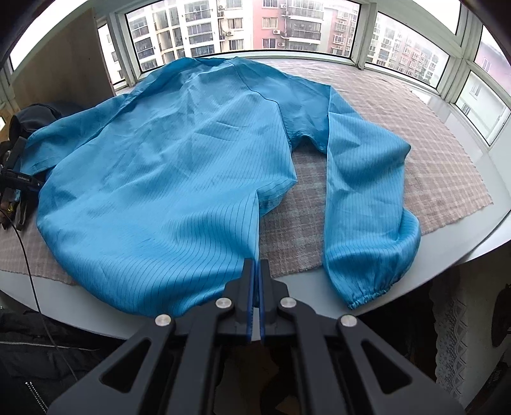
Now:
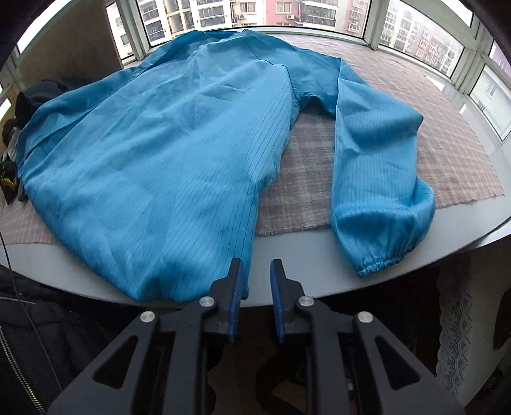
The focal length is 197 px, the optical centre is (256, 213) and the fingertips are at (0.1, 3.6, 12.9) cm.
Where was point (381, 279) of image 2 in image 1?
[370, 308]
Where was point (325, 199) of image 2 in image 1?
[318, 241]
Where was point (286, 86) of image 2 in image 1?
[279, 124]
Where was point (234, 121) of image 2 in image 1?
[230, 163]
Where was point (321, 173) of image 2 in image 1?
[313, 216]
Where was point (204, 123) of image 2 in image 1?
[202, 164]
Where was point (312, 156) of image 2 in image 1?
[305, 199]
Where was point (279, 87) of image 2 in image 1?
[272, 126]
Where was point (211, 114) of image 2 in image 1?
[208, 154]
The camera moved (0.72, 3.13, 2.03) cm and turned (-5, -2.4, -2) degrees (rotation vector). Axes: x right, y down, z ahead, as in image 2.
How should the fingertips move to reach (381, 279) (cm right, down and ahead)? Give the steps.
In image 1: (370, 308)
Lens distortion: too large to triangulate
Depth by eye ≈ 16.6 cm
Right of the camera ≈ 12.9 cm
Down from the camera ≈ 6.9 cm
Offset = (right, down, depth) − fingertips = (12.9, 6.9, 16.6) − (0.1, 3.6, 12.9) = (12.8, 3.3, 3.7) cm
Between the fingers? no
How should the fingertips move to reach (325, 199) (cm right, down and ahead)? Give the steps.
In image 1: (318, 241)
Lens distortion: too large to triangulate
Depth by eye ≈ 20.1 cm
Right of the camera ≈ 7.4 cm
Down from the camera ≈ -1.5 cm
Offset = (right, down, depth) − fingertips = (7.4, -1.5, 20.1) − (0.1, 3.6, 12.9) = (7.3, -5.1, 7.2) cm
Between the fingers? no
